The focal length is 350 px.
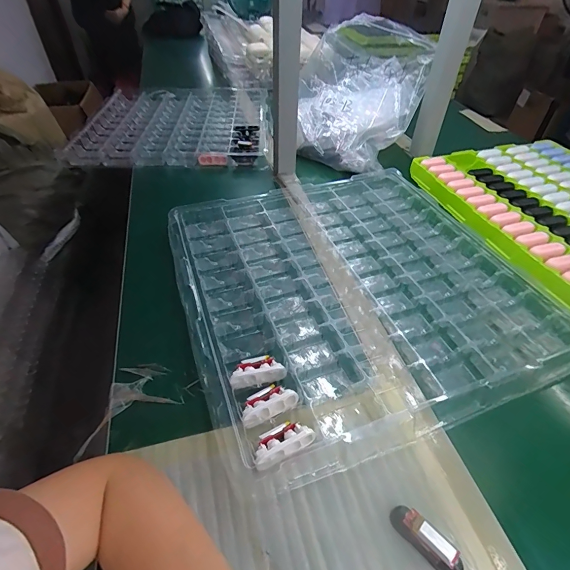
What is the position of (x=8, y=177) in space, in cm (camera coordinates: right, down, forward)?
(-90.1, -34.9, 114.7)

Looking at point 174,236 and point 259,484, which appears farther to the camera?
point 174,236

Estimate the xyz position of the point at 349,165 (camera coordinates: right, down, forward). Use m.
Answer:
(0.143, -0.262, 0.774)

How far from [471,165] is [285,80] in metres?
0.43

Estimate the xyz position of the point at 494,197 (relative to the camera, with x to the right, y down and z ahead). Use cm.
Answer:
(39.8, -16.5, 66.8)

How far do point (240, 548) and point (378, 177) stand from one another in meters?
0.66

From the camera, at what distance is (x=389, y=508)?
0.32m

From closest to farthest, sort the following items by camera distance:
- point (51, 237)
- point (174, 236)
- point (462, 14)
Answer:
point (174, 236), point (462, 14), point (51, 237)

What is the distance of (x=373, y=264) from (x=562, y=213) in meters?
0.39

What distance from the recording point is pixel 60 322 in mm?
1337

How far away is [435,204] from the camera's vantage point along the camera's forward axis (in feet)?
2.09

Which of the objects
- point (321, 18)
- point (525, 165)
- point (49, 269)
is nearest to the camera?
point (525, 165)

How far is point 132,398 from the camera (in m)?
0.39

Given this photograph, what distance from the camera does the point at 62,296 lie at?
1.28 m

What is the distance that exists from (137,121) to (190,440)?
2.984ft

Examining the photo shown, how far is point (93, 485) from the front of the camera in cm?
25.9

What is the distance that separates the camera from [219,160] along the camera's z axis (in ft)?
2.57

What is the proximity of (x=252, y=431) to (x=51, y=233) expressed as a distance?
135.5 centimetres

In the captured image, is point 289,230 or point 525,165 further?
point 525,165

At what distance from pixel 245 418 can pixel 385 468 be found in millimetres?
145

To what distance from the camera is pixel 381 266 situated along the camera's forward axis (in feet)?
1.82

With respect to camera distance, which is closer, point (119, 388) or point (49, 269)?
point (119, 388)

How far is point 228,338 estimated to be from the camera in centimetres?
45.1
